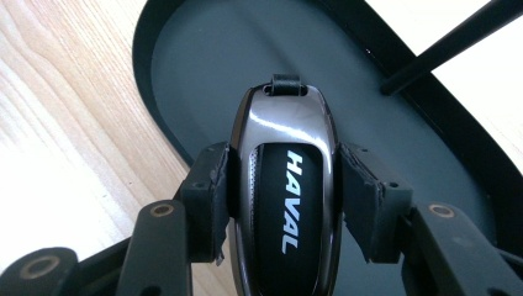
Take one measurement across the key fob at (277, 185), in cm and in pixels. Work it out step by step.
True span ~ 3.1 cm
Edge pixels: (233, 185), (333, 185)
Span in pixels = 333 - 233 = 100 px
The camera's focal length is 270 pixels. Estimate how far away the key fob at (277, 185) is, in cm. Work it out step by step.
Depth = focal length * true span / span in pixels = 270 * 3.1 / 100 = 8.4 cm
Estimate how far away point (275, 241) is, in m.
0.082
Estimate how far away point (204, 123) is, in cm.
18.8
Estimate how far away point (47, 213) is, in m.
0.176
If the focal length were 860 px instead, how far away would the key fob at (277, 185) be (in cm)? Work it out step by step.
Depth = focal length * true span / span in pixels = 860 * 3.1 / 100 = 26.7 cm
